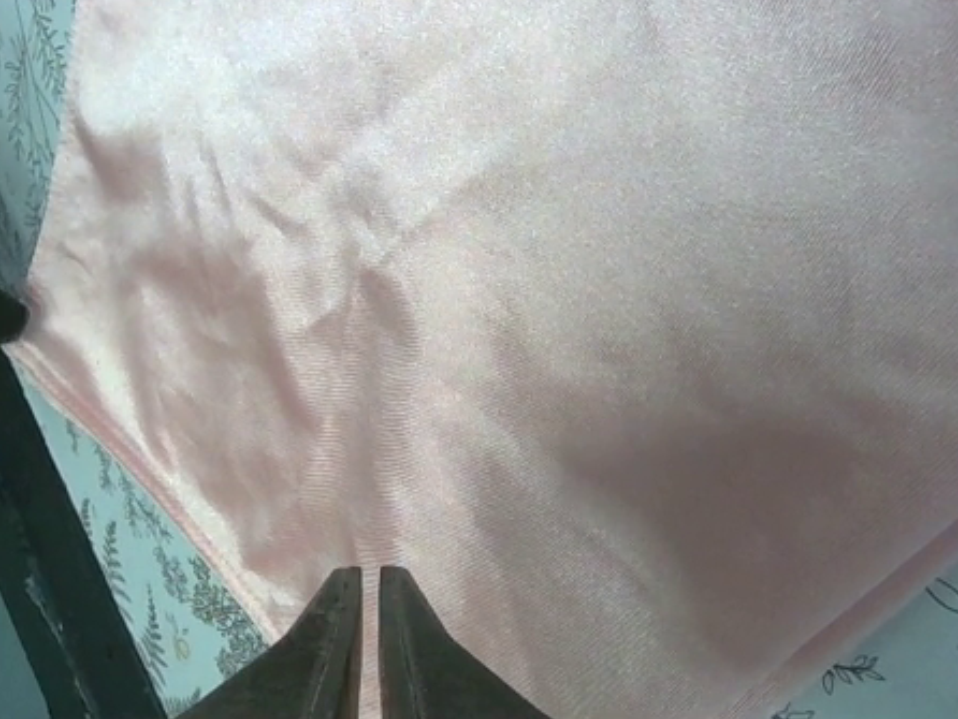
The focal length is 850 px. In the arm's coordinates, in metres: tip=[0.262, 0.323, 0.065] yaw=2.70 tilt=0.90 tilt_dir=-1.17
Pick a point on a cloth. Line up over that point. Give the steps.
Cloth: at (606, 292)
Going straight down, the gripper lands at: (521, 518)
Error right in the picture: about 0.017 m
Error up in the picture: about 0.049 m
Picture right, in the arm's axes = (cos(yaw), sin(yaw)) = (cos(2.70), sin(2.70)) = (-0.904, 0.427)
Picture up, in the arm's axes = (-sin(yaw), cos(yaw)) = (-0.427, -0.904)
Move = error right * picture right + error up * picture up = 0.017 * (-0.904, 0.427) + 0.049 * (-0.427, -0.904) = (-0.036, -0.037) m
Target = tip + move = (0.262, 0.323) + (-0.036, -0.037) = (0.226, 0.286) m
Distance to move = sqrt((-0.036)^2 + (-0.037)^2) = 0.052 m
Lined up before moving (within 0.02 m)? 0.052 >= 0.02, so no
